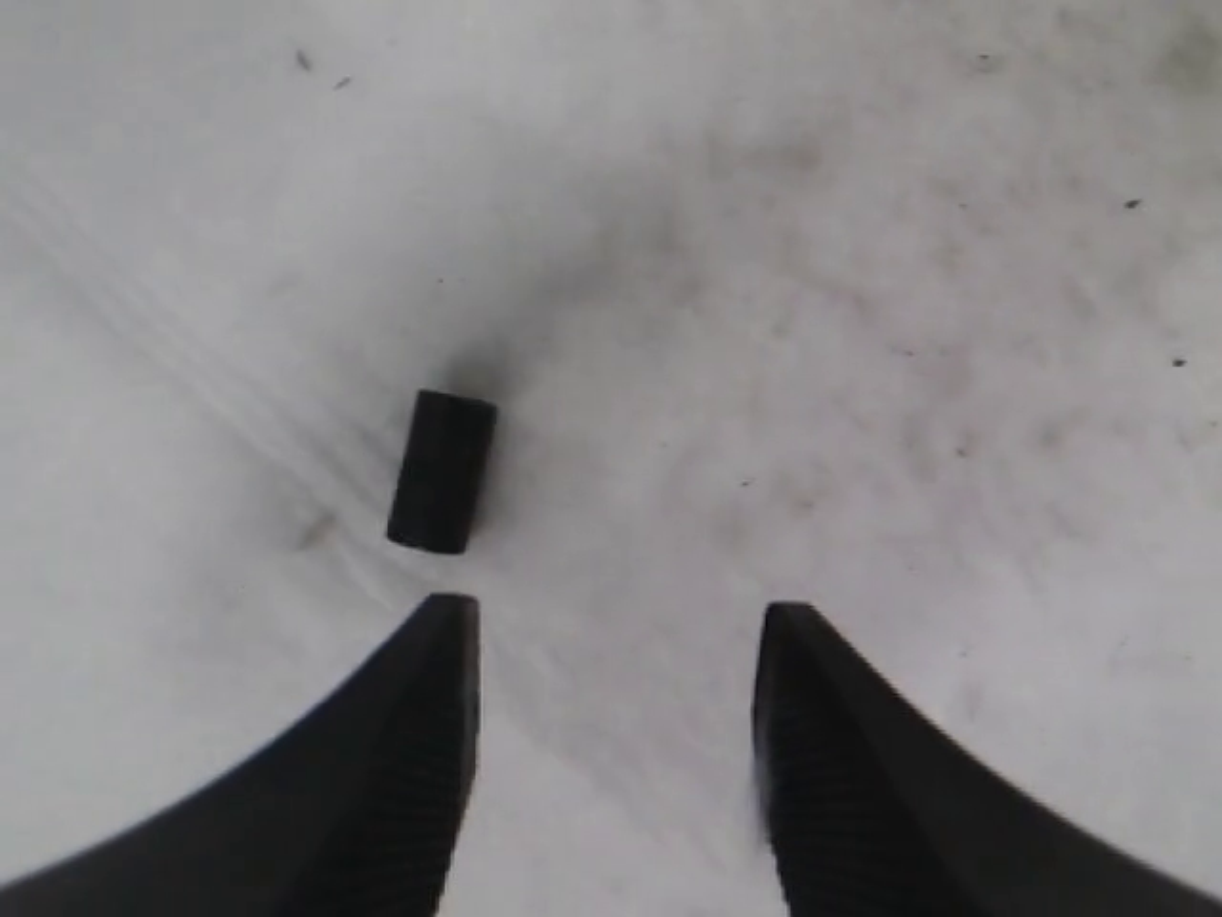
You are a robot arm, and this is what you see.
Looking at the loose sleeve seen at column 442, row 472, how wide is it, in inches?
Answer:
0.7 in.
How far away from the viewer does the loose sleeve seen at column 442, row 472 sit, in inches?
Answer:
7.7 in.
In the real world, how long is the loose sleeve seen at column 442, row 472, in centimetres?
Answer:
3.3 cm.
